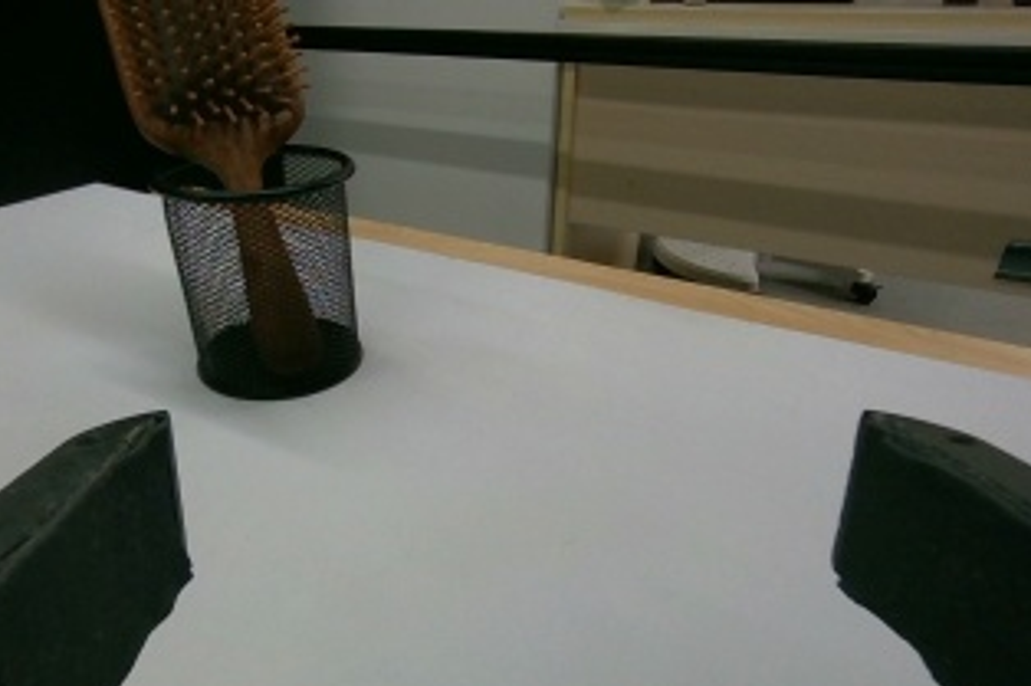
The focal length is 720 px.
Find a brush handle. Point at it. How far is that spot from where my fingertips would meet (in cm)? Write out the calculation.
Where the fingertips would meet: at (501, 434), depth ≈ 11.2 cm
Brush handle: at (284, 326), depth ≈ 32.1 cm
Ahead = object depth - fingertip depth = 32.1 - 11.2 = 20.9 cm
Right of the fingertips ≈ -8.1 cm
Down from the fingertips ≈ -3.6 cm
Straight-line distance = √(ahead² + right² + down²) = √(20.9² + (-8.1)² + (-3.6)²) = 22.7 cm
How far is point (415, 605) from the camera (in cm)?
22.4
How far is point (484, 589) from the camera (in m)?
0.231
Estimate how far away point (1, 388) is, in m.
0.345
